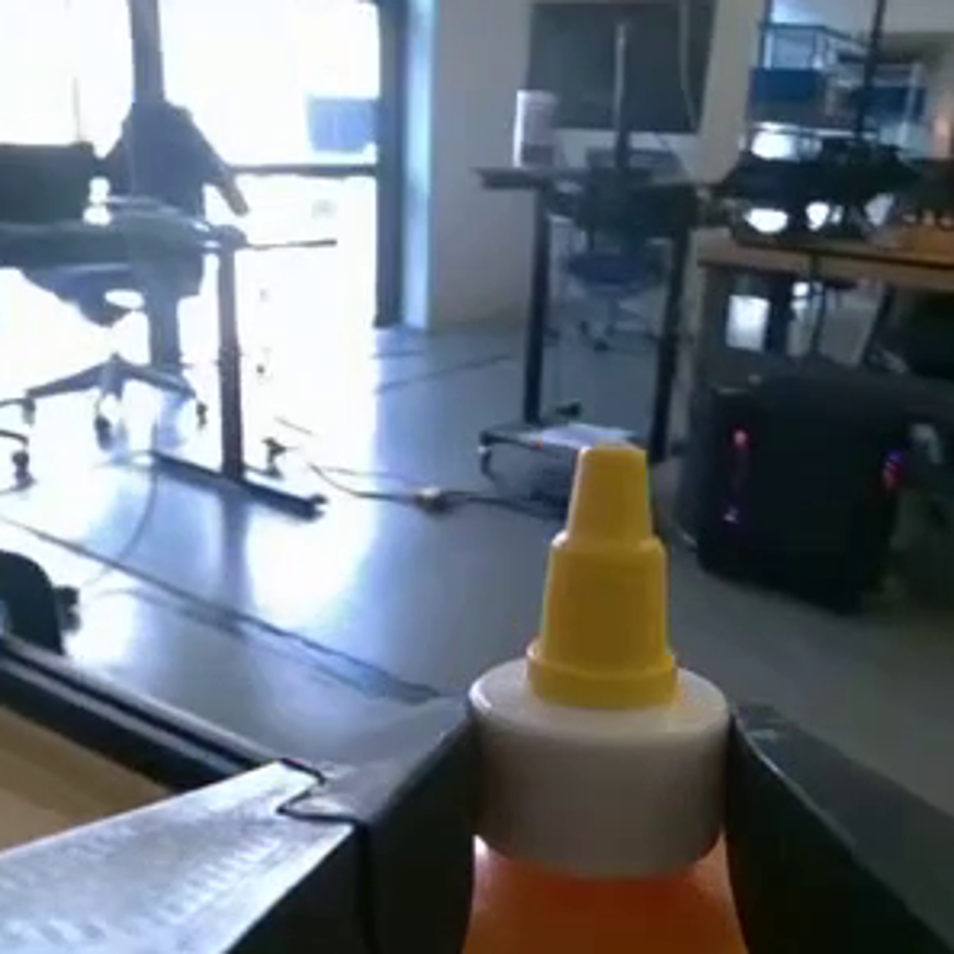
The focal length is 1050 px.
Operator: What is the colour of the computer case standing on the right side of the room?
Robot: The computer case is black.
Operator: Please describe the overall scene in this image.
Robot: The jaws of a gripper hold a bottle with a tapered tip in the foreground. Behind it is a workspace with desks, wheeled chairs, cables on the floor and a dark computer case. Strong daylight enters through large glass panes on the left.
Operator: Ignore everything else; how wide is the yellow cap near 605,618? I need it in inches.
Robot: ~0.4 inches
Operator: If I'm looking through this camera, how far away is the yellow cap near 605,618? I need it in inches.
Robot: ~3.9 inches
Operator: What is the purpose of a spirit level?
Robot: A spirit level is used to check whether a surface is horizontal or vertical.
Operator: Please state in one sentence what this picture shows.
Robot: A gripper holds a small bottle by its top in a bright room furnished with desks and office chairs.
